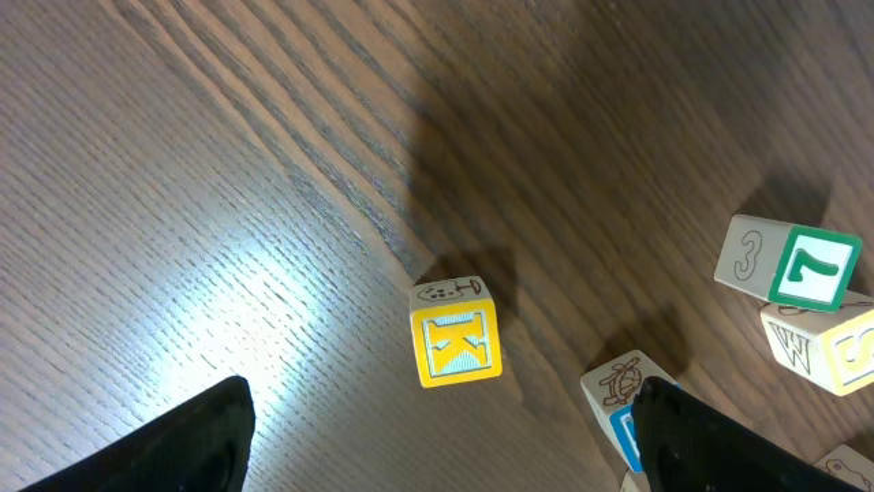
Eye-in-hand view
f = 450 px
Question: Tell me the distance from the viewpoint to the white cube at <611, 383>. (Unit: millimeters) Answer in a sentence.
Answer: The camera is 183 mm from the white cube at <611, 383>.

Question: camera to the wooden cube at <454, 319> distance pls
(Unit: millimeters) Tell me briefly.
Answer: Looks like 154 mm.

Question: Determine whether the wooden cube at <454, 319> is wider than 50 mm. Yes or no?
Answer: No.

